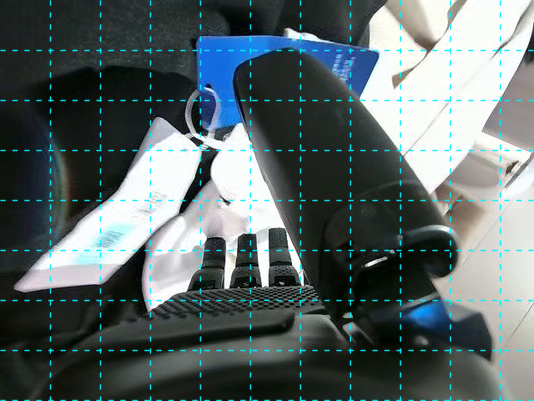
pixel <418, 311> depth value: 1.7in.
